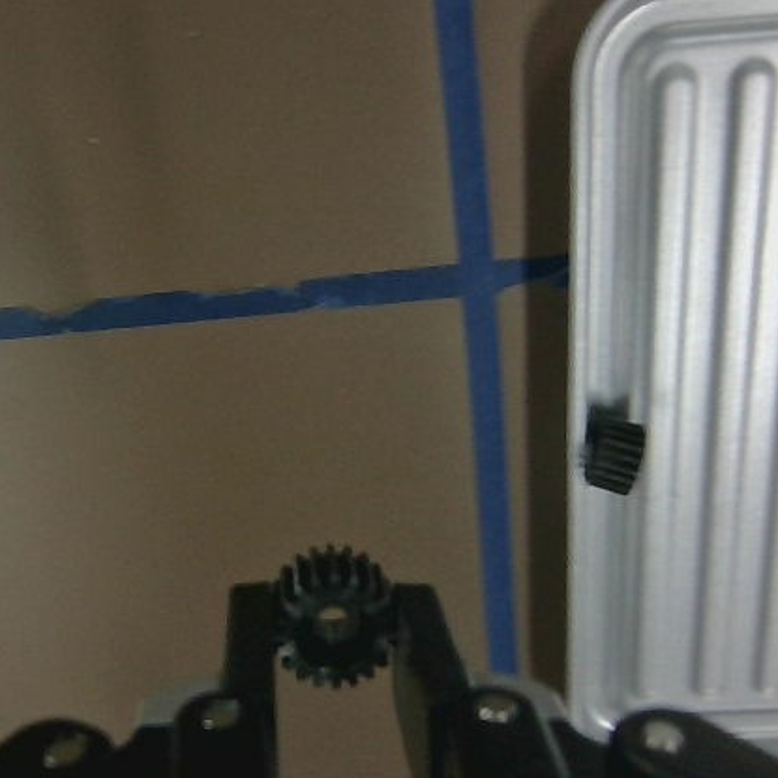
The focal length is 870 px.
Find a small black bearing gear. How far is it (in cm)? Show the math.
Pixel: (336, 595)
Endpoints: (282, 618), (393, 614)
Size in the image = √((393 - 282)² + (618 - 614)²) = 111 px
Real size ≈ 1.8 cm
Distance from the camera = focal length × real size / size in the image = 870 × 1.8 / 111 = 14.1 cm
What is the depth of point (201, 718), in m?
0.110
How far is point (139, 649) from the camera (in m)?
0.305
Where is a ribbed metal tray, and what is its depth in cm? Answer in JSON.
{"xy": [717, 595], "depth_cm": 28.1}
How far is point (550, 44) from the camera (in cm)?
23.1
